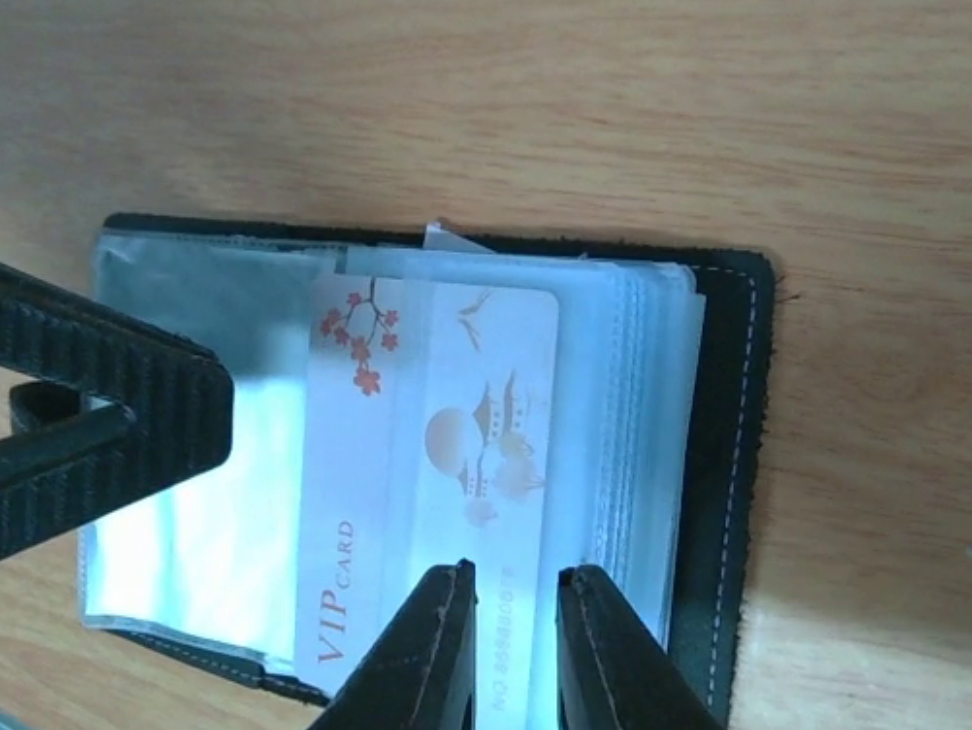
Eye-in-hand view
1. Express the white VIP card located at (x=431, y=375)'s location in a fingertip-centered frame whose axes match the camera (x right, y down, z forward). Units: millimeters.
(-15, -26, 48)
